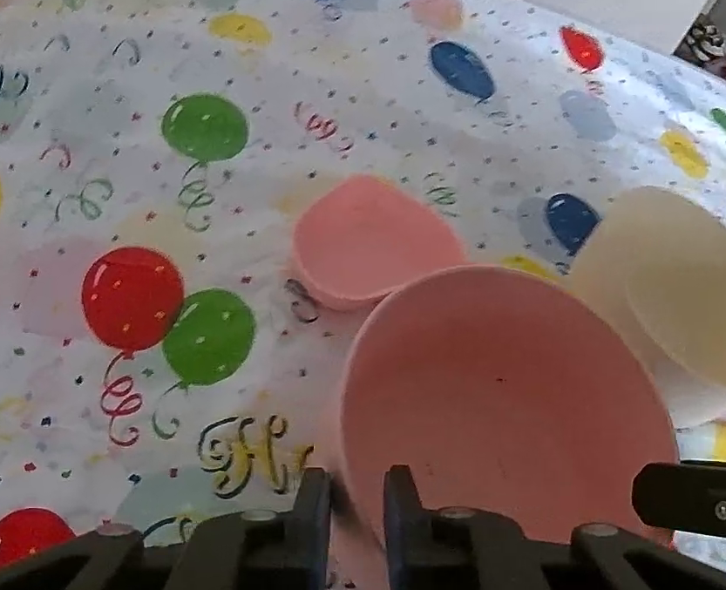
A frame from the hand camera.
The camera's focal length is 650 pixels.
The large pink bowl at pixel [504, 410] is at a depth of 206 millimeters.
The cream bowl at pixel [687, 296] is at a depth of 298 millimeters.
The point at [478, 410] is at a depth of 203 millimeters.
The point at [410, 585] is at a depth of 93 millimeters.
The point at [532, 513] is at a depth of 191 millimeters.
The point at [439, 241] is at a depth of 289 millimeters.
